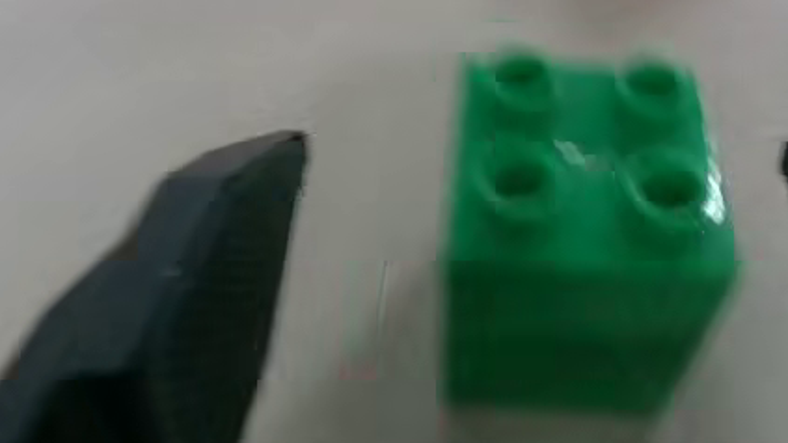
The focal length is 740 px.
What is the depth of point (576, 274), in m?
0.08
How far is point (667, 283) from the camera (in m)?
0.09
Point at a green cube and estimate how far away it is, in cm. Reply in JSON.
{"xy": [589, 259], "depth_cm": 8.4}
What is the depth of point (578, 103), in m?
0.10
